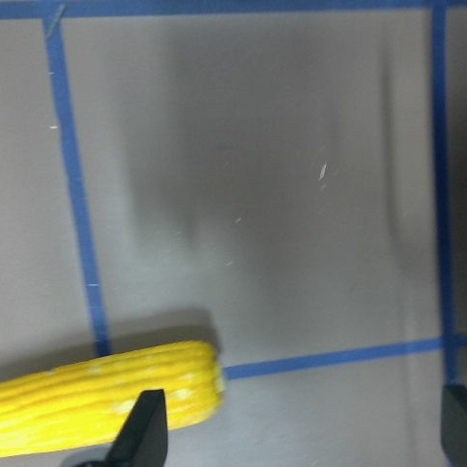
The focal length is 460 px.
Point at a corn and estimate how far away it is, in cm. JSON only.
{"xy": [79, 410], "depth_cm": 24.7}
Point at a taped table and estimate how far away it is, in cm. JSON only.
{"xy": [292, 195], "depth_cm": 30.4}
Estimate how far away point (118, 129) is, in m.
0.28
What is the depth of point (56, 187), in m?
0.28
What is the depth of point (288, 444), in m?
0.34
